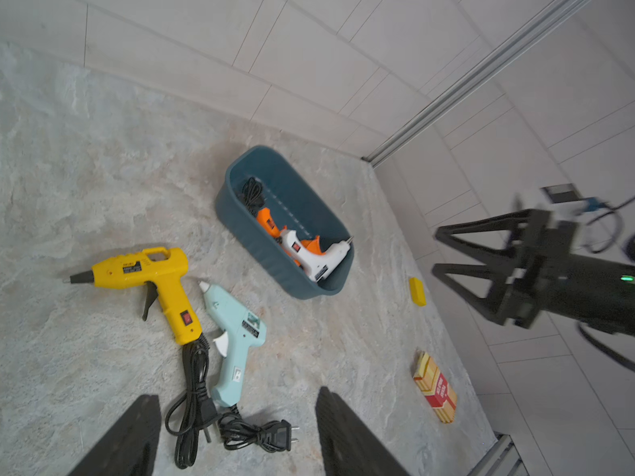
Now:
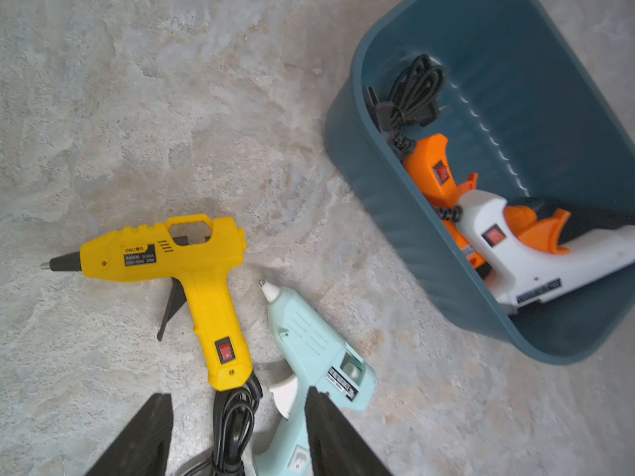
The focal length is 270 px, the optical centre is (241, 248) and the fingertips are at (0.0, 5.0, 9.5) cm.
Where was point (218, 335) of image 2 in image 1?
[181, 309]
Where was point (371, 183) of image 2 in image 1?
[243, 229]
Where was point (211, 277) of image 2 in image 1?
[172, 278]
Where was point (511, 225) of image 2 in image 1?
[301, 242]
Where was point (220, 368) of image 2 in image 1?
[185, 328]
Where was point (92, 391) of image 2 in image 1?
[97, 366]
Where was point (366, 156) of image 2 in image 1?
[238, 215]
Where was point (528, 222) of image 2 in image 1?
[308, 242]
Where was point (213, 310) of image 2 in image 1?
[176, 296]
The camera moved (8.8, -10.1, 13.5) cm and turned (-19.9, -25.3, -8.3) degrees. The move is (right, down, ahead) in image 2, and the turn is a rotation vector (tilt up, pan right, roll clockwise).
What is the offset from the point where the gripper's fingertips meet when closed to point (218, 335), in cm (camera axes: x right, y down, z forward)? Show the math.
Match in image 1: (181, 309)
Lens distortion: small
With the camera's turn undone = (181, 309) rotated by (19.9, 25.3, 8.3) degrees = (302, 212)
Parallax in y = 212 - 335 = -123 px
Pixels from centre = 212 - 248 = -36 px
Depth = (focal length · move down - pixels from centre · move ahead) / parallax = (270 · (-10.1) - (-36) · 13.5) / (-123) = (-2727 - (-486)) / (-123) = -2241 / (-123) = 18.2 cm
Right of the camera ≈ -1.5 cm
Down from the camera ≈ 5.5 cm
From the fingertips = (right, down, depth) - fingertips = (-1.5, 5.5, 18.2) - (0.0, 5.0, 9.5) = (-1.5, 0.5, 8.7) cm
If I closed now, would that point be between the fingertips? no
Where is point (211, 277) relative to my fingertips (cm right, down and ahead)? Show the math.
Match in image 1: (172, 278)
Lens distortion: small
With the camera's turn undone = (172, 278) rotated by (19.9, 25.3, 8.3) degrees = (297, 180)
Parallax in y = 180 - 277 = -97 px
Pixels from centre = 180 - 248 = -68 px
Depth = (focal length · move down - pixels from centre · move ahead) / parallax = (270 · (-10.1) - (-68) · 13.5) / (-97) = (-2727 - (-918)) / (-97) = -1809 / (-97) = 18.6 cm
Right of the camera = (x - centre x) · depth / focal length = (211 - 241) · 18.6 / 270 = -2.1 cm
Down from the camera = (y - centre y) · depth / focal length = (277 - 248) · 18.6 / 270 = 2.0 cm
From the fingertips = (right, down, depth) - fingertips = (-2.1, 2.0, 18.6) - (0.0, 5.0, 9.5) = (-2.1, -3.0, 9.1) cm
If I closed now, would that point be between the fingertips? no
